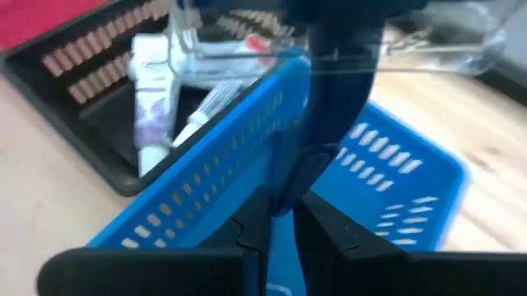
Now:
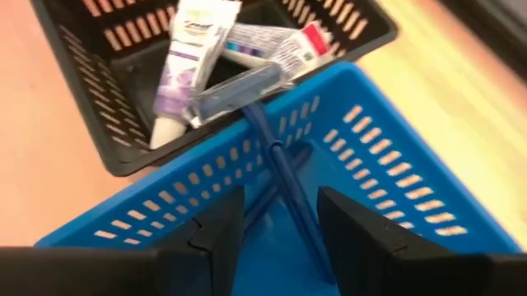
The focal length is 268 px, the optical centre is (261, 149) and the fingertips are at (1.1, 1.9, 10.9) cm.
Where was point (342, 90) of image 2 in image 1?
[295, 82]
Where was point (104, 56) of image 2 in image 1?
[74, 110]
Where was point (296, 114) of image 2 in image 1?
[263, 113]
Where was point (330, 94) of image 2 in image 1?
[287, 87]
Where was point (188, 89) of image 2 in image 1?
[162, 117]
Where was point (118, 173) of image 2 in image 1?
[126, 194]
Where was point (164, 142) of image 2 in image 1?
[152, 166]
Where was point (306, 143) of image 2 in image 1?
[280, 132]
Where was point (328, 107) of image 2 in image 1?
[289, 99]
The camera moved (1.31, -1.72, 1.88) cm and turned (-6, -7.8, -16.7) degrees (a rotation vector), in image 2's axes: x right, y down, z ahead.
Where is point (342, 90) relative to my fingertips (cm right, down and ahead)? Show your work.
In image 1: (295, 82)
Lens distortion: small
With the camera's turn undone = (295, 82) rotated by (6, 7.8, 16.7) degrees = (358, 68)
Disparity in y = 68 - 90 = -22 px
Pixels from centre = 68 - 149 = -81 px
Depth = (focal length × move down - pixels from centre × move ahead) / disparity = (268 × (-1.72) - (-81) × 1.88) / (-22) = (-460.96 - (-152.28)) / (-22) = -308.68 / (-22) = 14.0 cm
Right of the camera = (x - centre x) × depth / focal length = (342 - 261) × 14.0 / 268 = 4.2 cm
Down from the camera = (y - centre y) × depth / focal length = (90 - 149) × 14.0 / 268 = -3.1 cm
From the fingertips = (right, down, depth) - fingertips = (4.2, -3.1, 14.0) - (1.1, 1.9, 10.9) = (3.1, -5.0, 3.1) cm
Between the fingers? no
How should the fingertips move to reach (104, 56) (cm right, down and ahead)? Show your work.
In image 1: (74, 110)
Lens distortion: small
With the camera's turn undone = (74, 110) rotated by (6, 7.8, 16.7) degrees = (140, 40)
Disparity in x = 140 - 104 = 36 px
Pixels from centre = 140 - 261 = -121 px
Depth = (focal length × move right - pixels from centre × move ahead) / disparity = (268 × 1.31 - (-121) × 1.88) / 36 = (351.08 - (-227.48)) / 36 = 578.56 / 36 = 16.1 cm
Right of the camera = (x - centre x) × depth / focal length = (104 - 261) × 16.1 / 268 = -9.4 cm
Down from the camera = (y - centre y) × depth / focal length = (56 - 149) × 16.1 / 268 = -5.6 cm
From the fingertips = (right, down, depth) - fingertips = (-9.4, -5.6, 16.1) - (1.1, 1.9, 10.9) = (-10.5, -7.5, 5.2) cm
Between the fingers? no
